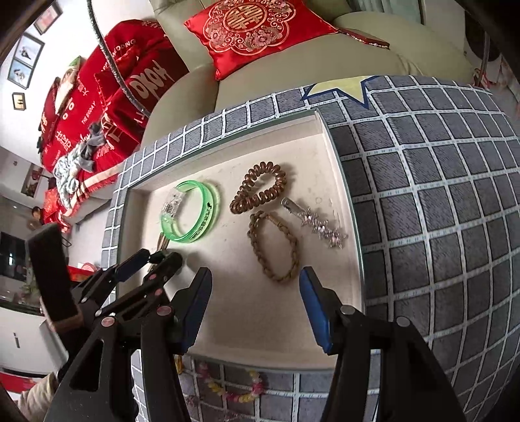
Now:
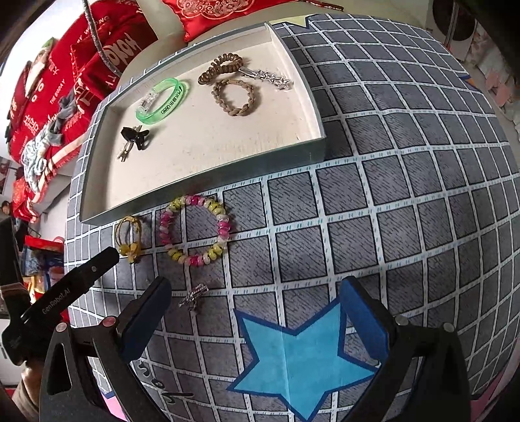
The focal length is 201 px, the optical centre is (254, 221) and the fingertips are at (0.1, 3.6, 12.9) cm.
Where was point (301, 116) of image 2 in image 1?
[348, 299]
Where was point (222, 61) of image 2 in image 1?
[260, 172]
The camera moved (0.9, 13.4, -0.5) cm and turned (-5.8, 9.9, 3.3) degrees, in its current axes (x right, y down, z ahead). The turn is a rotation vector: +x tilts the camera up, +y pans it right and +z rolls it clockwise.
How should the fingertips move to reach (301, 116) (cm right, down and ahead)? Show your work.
Same point in image 1: (348, 299)
Lens distortion: too large to triangulate
Depth by eye ≈ 15.7 cm
Right of the camera ≈ 4.1 cm
Down from the camera ≈ -9.3 cm
Offset = (right, down, depth) - fingertips = (4.1, -9.3, 15.7) - (0.1, 3.6, 12.9) = (4.0, -12.9, 2.8) cm
Between the fingers? no
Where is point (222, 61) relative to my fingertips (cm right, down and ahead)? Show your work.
Same point in image 1: (260, 172)
Lens distortion: too large to triangulate
Depth by eye ≈ 18.5 cm
Right of the camera ≈ -3.9 cm
Down from the camera ≈ -19.7 cm
Offset = (right, down, depth) - fingertips = (-3.9, -19.7, 18.5) - (0.1, 3.6, 12.9) = (-4.0, -23.3, 5.6) cm
Between the fingers? no
